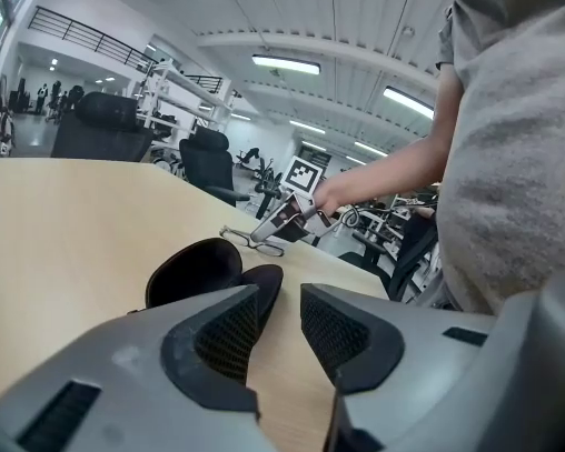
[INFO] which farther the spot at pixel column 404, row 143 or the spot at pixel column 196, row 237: the spot at pixel column 404, row 143
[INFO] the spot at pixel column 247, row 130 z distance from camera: 444 cm
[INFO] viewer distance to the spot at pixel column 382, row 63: 131 cm
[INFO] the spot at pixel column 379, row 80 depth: 177 cm
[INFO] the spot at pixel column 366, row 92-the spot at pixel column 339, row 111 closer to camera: the spot at pixel column 366, row 92
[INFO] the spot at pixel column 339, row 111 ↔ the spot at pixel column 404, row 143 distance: 194 cm
